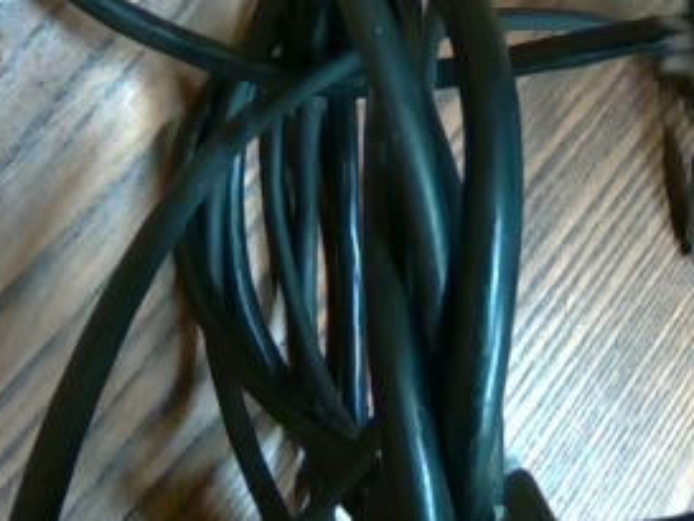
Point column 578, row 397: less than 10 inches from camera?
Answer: yes
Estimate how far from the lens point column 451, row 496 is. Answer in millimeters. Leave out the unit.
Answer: 71
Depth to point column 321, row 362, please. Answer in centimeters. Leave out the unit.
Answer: 14.6
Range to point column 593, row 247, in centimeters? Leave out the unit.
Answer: 18.5
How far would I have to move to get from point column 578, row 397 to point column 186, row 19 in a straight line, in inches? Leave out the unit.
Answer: 4.7
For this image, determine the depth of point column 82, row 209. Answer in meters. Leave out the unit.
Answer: 0.138
